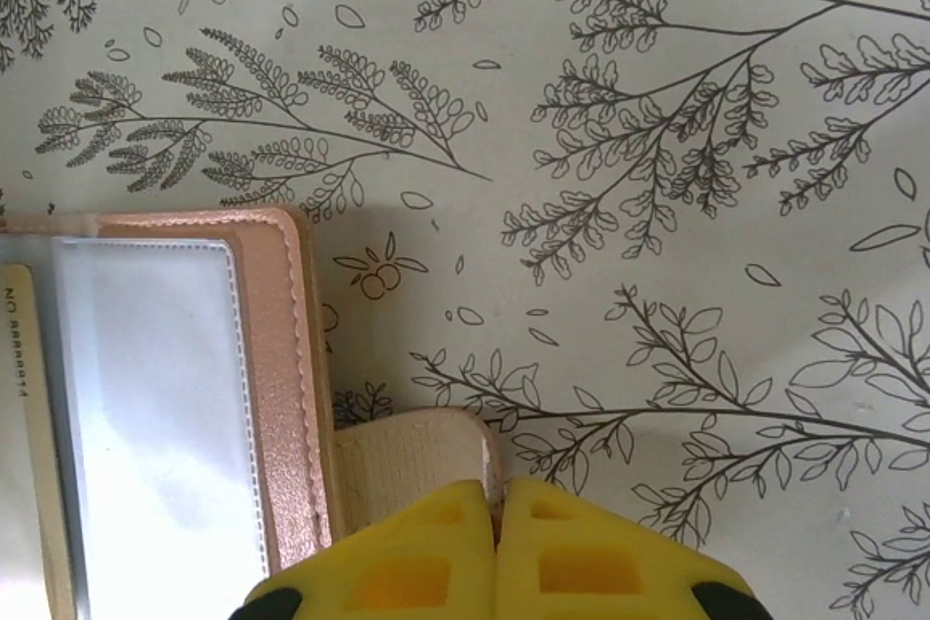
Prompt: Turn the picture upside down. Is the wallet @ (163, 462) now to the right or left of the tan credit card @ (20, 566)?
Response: Left

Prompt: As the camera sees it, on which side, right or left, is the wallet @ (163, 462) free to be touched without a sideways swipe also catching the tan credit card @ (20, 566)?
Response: Right

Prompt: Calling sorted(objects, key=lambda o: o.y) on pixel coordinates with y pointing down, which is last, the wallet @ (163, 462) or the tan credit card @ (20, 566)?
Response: The tan credit card

